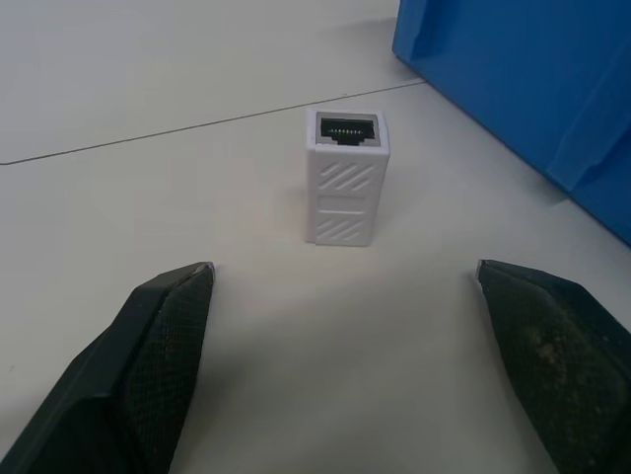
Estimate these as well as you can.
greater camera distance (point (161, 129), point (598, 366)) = point (161, 129)
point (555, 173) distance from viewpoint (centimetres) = 12
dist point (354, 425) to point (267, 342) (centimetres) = 3
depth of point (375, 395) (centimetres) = 9
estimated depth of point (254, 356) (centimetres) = 9
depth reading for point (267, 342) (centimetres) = 10
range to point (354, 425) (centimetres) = 9
